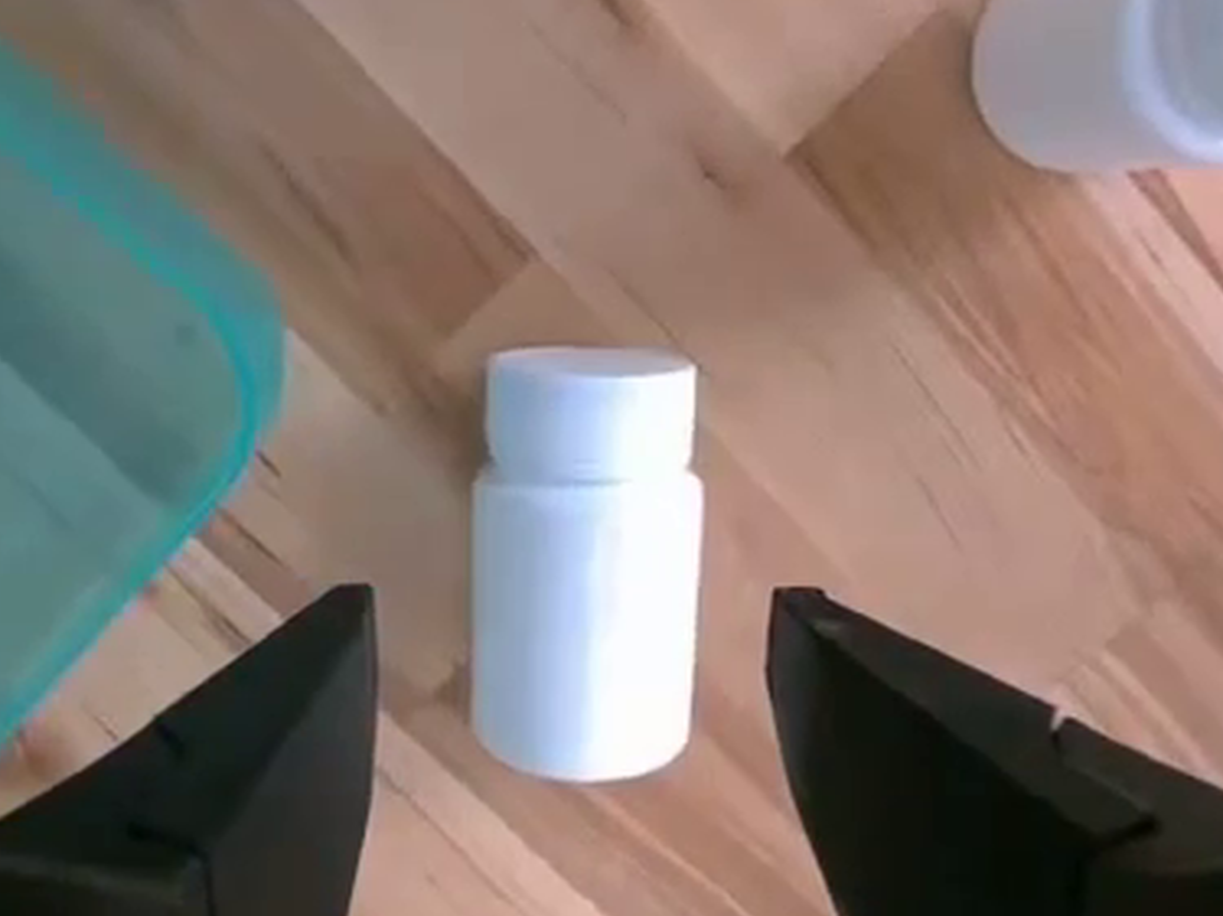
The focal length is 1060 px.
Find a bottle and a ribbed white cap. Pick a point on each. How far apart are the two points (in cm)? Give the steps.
Bottle: at (588, 490), depth: about 17.3 cm
Ribbed white cap: at (588, 409), depth: about 17.0 cm
Gap in the image plane: about 1.3 cm
Depth gap = 17.3 - 17.0 = 0.3 cm
Distance = sqrt(gap in the image plane^2 + depth gap^2) = sqrt(1.3^2 + 0.3^2) = 1.3 cm
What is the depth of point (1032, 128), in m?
0.179
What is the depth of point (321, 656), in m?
0.087
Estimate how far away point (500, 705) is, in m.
0.186
